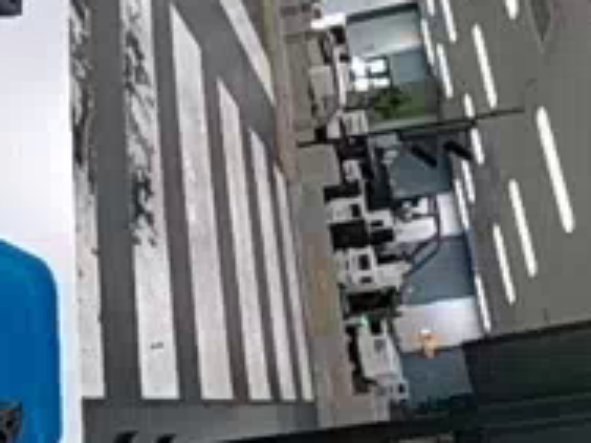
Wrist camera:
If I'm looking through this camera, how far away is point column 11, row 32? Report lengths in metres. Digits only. 0.61
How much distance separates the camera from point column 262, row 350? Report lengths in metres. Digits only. 4.73
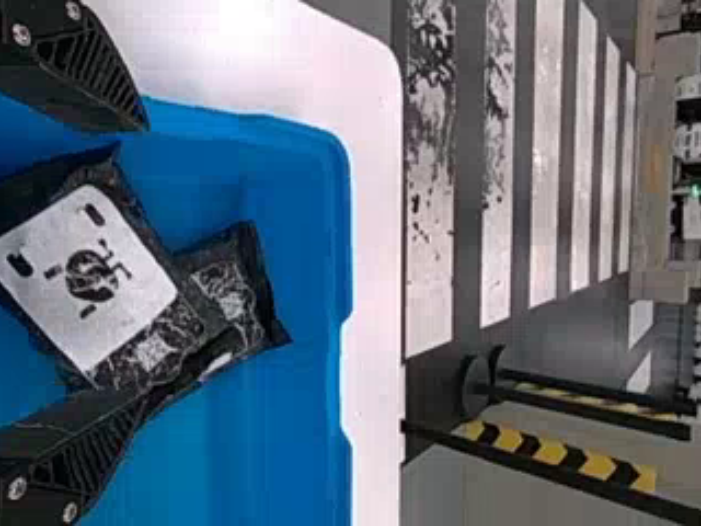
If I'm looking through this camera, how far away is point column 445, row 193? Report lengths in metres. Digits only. 2.17
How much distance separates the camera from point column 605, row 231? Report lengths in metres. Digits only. 4.70
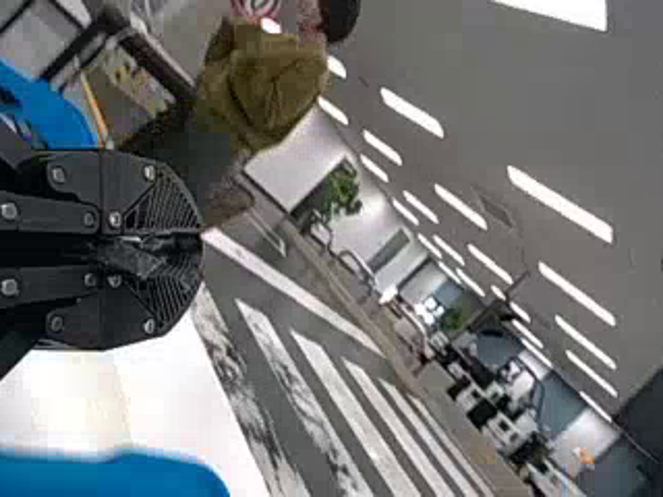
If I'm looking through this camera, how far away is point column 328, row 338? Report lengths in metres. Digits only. 4.88
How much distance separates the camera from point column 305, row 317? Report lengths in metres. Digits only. 4.80
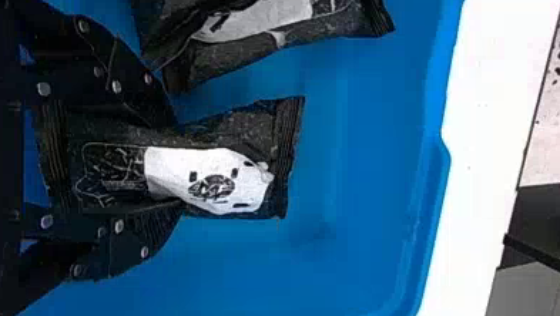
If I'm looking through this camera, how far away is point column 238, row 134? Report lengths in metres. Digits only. 0.15
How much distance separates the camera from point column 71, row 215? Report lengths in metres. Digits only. 0.10
